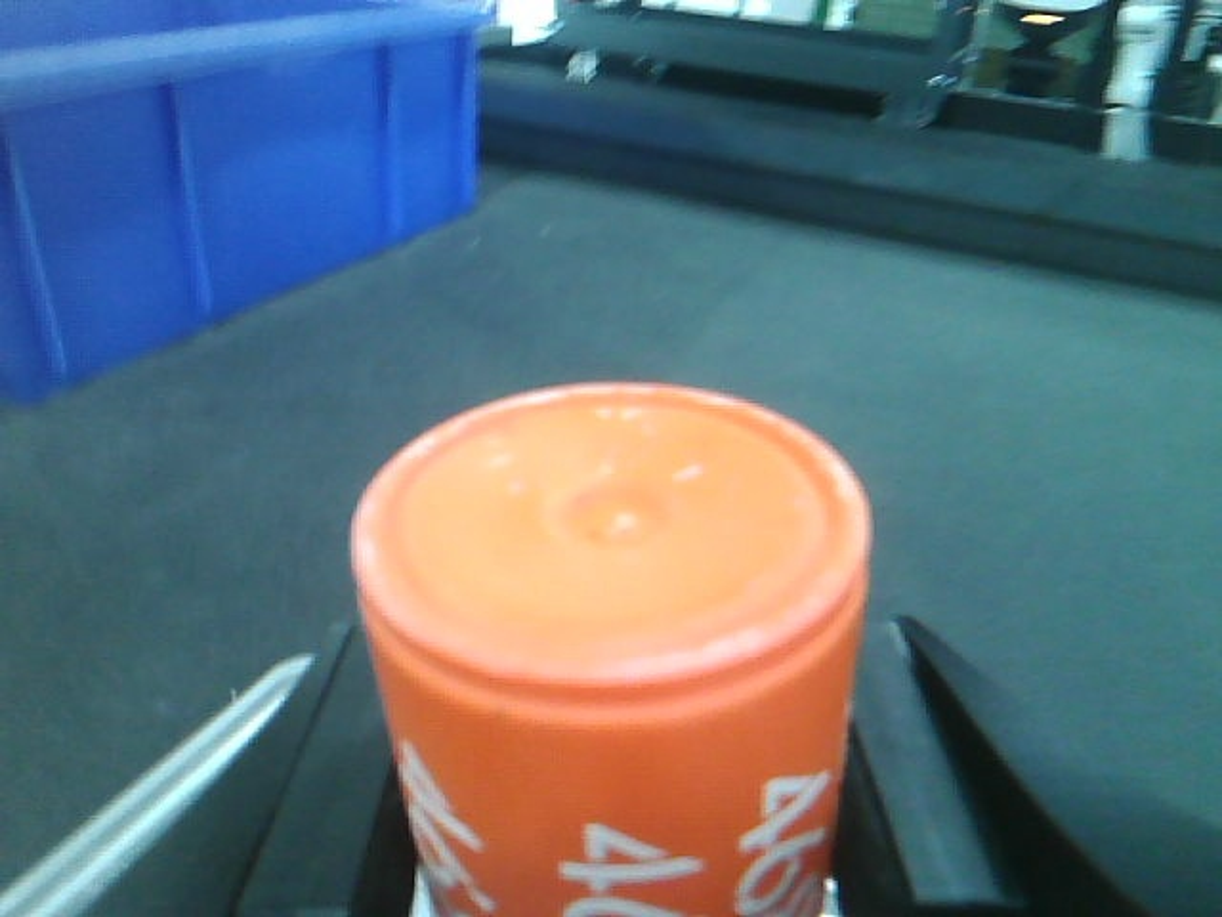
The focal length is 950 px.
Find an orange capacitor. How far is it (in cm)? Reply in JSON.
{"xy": [615, 633], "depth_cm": 6.6}
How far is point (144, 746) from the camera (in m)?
0.310
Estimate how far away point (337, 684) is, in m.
0.086
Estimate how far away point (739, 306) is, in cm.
68.6
